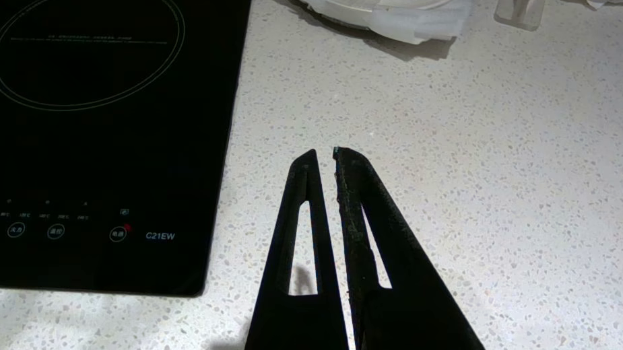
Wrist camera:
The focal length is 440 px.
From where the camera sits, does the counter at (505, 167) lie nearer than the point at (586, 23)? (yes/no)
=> Yes.
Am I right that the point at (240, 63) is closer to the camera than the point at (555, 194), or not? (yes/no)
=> No.
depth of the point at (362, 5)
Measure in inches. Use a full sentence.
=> The point at (362, 5) appears at a camera distance of 16.8in.
